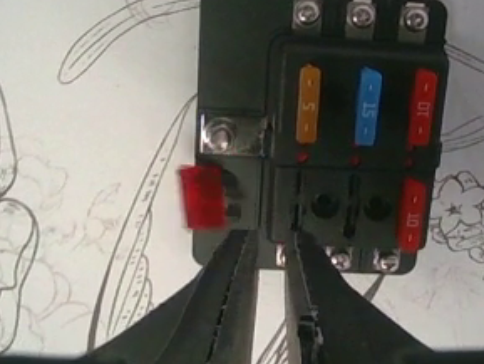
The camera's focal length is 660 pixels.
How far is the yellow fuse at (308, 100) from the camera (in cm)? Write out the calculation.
Real size ≈ 2.0 cm
Edges: (306, 143), (310, 66)
Size in pixels = √((310 − 306)² + (143 − 66)²) = 77 px
Depth = focal length × real size / size in pixels = 660 × 2.0 / 77 = 17.1 cm
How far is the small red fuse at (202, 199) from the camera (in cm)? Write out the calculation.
Real size ≈ 1.8 cm
Edges: (202, 166), (202, 228)
Size in pixels = 228 − 166 = 62 px
Depth = focal length × real size / size in pixels = 660 × 1.8 / 62 = 19.2 cm
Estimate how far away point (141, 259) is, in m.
0.210
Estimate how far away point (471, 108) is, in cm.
20.1
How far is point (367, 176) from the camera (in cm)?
18.2
